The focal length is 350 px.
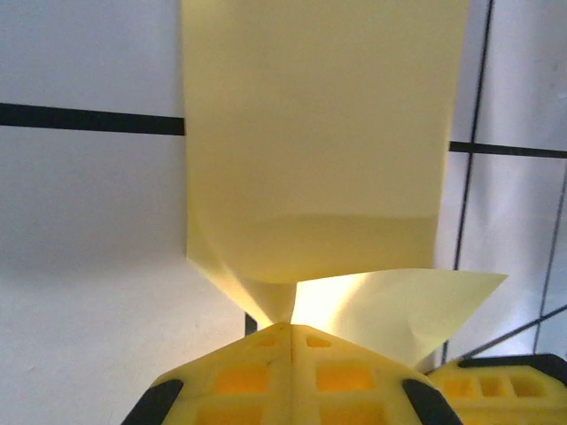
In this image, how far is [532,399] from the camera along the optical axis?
4.79 inches

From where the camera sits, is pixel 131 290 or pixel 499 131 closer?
pixel 131 290

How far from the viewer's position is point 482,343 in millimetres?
177

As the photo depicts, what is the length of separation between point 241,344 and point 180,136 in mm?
49

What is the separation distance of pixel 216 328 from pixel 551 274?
0.216 meters

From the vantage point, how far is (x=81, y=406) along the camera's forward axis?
7.9 cm

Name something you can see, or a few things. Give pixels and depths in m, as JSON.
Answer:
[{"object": "sheet", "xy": [319, 133], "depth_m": 0.100}]

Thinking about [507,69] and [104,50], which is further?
[507,69]

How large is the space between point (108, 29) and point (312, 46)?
5.0 cm

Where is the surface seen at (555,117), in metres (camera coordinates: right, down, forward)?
(0.140, -0.050, 0.177)

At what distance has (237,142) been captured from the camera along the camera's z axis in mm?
87

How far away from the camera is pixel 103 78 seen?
0.070 meters

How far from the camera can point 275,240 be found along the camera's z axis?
0.323 feet

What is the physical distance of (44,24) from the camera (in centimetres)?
6.3

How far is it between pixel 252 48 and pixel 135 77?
0.029 meters

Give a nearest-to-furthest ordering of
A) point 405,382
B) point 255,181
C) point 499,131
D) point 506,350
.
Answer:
point 405,382
point 255,181
point 499,131
point 506,350

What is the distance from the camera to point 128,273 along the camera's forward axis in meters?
0.079

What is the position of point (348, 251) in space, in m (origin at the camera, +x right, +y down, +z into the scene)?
(0.022, 0.012, 0.114)
